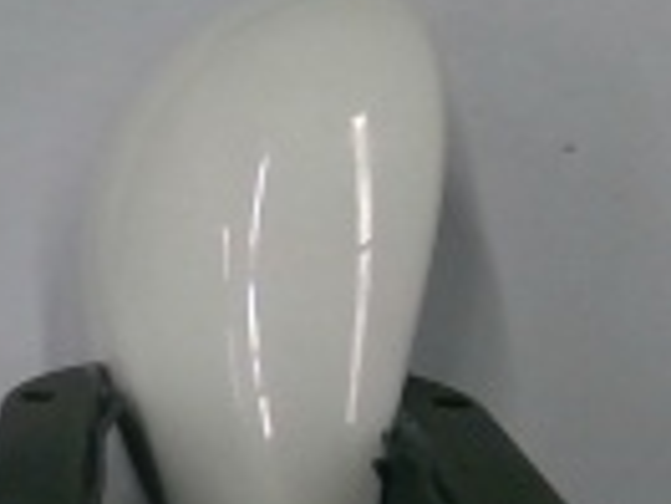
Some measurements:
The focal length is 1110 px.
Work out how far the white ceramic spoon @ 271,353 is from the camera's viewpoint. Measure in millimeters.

90 millimeters

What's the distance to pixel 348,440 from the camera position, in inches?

3.5 inches

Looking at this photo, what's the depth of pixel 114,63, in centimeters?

12.9 centimeters

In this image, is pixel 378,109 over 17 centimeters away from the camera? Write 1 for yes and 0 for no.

0

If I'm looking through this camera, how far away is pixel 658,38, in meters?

0.140 meters

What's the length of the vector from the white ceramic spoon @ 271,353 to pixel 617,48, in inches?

2.7 inches

